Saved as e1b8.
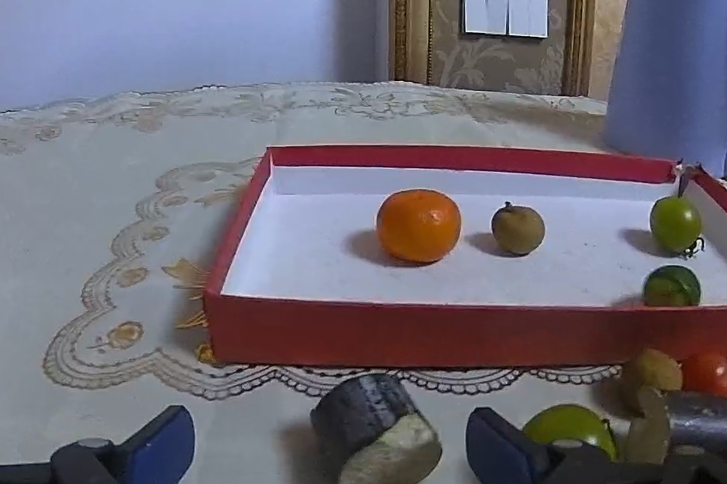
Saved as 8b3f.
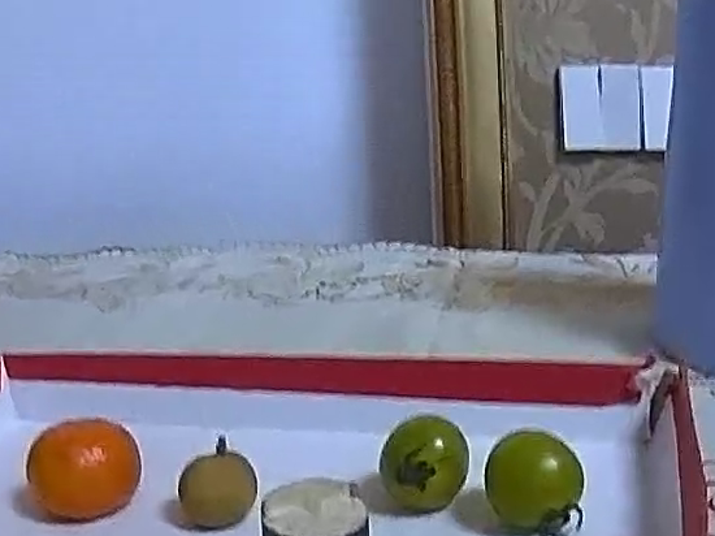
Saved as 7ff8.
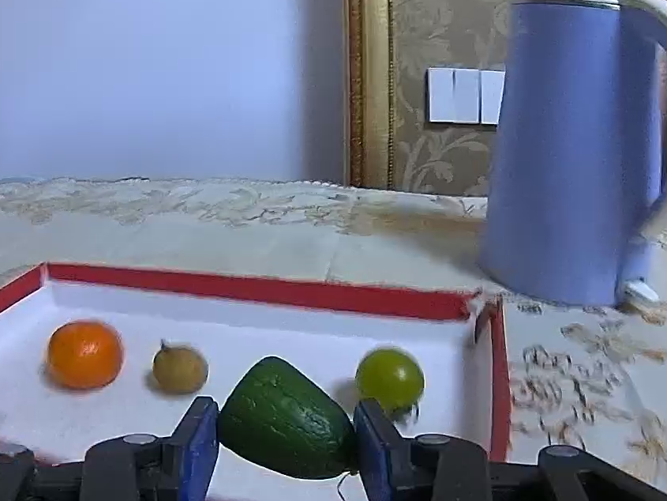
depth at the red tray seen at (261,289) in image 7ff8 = 38.0 cm
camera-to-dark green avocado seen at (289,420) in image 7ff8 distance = 12.8 cm
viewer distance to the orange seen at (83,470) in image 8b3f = 35.4 cm
